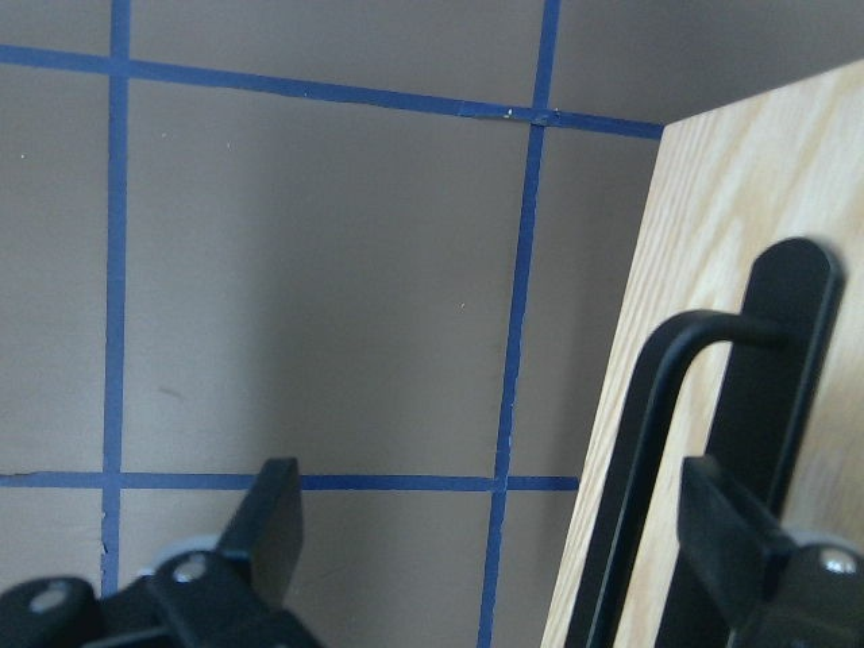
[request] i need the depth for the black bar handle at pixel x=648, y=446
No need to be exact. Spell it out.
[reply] Six inches.
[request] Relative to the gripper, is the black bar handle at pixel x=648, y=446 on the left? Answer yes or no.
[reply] No.
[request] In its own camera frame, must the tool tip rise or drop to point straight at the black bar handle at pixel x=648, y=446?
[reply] Up.
